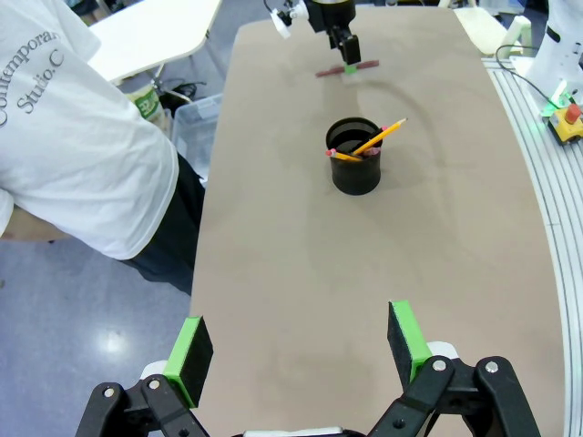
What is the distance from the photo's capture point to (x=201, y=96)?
2.154 m

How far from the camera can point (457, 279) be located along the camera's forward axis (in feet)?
1.468

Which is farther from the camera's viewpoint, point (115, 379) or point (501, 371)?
point (115, 379)

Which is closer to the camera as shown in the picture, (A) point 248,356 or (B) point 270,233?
(A) point 248,356

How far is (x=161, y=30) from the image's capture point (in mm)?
916

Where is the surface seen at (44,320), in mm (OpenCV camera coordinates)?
(-1650, 634, 1698)

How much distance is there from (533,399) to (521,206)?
1.030 feet

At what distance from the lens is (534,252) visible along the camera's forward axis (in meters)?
0.430

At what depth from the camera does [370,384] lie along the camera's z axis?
418mm

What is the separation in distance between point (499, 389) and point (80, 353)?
2.087 metres

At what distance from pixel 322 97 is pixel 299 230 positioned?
0.954 feet

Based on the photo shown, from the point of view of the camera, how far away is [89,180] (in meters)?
0.518

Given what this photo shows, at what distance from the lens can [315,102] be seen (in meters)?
0.633

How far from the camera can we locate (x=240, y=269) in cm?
52.6

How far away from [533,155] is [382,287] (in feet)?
1.748

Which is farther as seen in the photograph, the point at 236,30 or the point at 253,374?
the point at 236,30

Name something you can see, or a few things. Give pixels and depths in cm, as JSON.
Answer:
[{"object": "metal rail", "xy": [556, 200], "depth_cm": 57.5}, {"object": "holder", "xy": [355, 167], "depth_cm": 46.6}]

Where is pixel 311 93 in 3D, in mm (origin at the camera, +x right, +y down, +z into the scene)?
(40, -274, 644)
